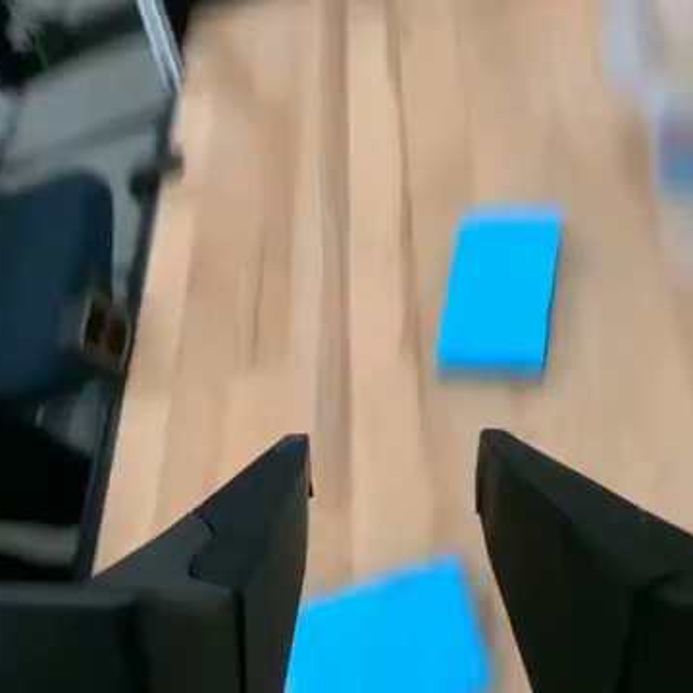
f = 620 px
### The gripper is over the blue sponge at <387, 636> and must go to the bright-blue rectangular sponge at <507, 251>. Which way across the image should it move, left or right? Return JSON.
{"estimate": "right"}

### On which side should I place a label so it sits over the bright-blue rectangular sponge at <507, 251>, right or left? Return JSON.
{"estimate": "right"}

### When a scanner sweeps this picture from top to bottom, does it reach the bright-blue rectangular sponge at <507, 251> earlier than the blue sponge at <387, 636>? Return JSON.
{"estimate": "yes"}

